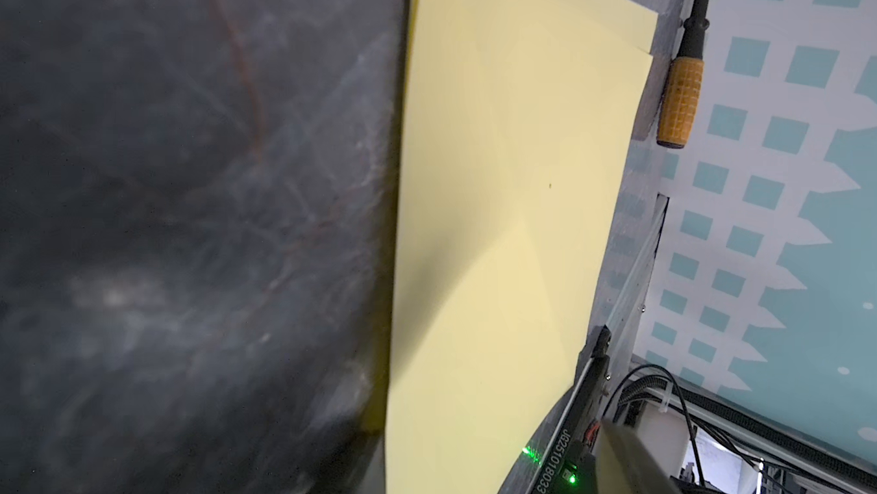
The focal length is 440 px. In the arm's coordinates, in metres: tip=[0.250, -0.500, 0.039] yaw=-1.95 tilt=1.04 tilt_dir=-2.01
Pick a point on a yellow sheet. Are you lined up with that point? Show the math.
Yellow sheet: pixel (526, 45)
Going straight down, the gripper lands at: (403, 410)
Offset right in the picture ≈ 0.054 m
Offset up in the picture ≈ 0.071 m
Picture right, in the arm's axes = (cos(yaw), sin(yaw)) = (cos(-1.95), sin(-1.95)) = (-0.370, -0.929)
Picture up, in the arm's axes = (-sin(yaw), cos(yaw)) = (0.929, -0.370)
Move = offset right × picture right + offset up × picture up = 0.054 × (-0.370, -0.929) + 0.071 × (0.929, -0.370) = (0.046, -0.076) m
New position = tip + move = (0.250, -0.500) + (0.046, -0.076) = (0.296, -0.576) m
Distance to move = √(0.046² + (-0.076)²) = 0.089 m
Lined up (within 0.02 m)? 0.089 ≥ 0.02, so no
